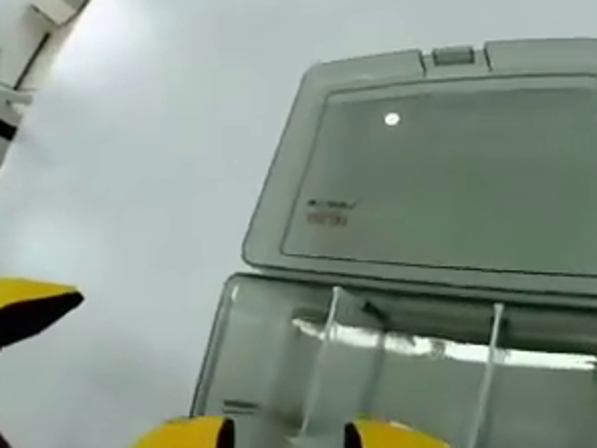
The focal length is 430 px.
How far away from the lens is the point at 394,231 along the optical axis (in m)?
0.164

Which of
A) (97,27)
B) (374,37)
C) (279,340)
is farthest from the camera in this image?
(97,27)

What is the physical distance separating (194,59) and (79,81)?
0.867 ft

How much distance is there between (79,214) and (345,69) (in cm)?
27.9

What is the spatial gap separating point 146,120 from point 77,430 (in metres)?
0.264

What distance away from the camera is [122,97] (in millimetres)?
405

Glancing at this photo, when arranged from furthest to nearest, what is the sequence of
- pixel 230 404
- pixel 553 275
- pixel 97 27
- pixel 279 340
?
pixel 97 27, pixel 279 340, pixel 230 404, pixel 553 275

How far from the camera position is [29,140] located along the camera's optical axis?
21.35 inches

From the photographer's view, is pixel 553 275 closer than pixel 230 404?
Yes

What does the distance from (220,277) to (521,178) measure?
0.540 ft

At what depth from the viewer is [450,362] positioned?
0.157 metres

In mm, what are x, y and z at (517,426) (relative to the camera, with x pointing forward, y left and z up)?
(132, -83, -76)

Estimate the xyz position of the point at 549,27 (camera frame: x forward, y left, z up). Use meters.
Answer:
(0.188, -0.139, 0.109)

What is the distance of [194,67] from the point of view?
13.68 inches

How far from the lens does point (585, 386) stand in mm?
124

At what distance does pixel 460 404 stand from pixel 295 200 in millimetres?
113

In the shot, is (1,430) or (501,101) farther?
(1,430)

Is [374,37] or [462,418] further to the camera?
[374,37]

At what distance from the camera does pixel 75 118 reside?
45.9 cm

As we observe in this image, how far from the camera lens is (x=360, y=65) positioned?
0.668ft

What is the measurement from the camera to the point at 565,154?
0.141 metres

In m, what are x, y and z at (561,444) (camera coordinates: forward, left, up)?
(0.120, -0.098, -0.081)

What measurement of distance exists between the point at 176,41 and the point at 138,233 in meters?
0.214
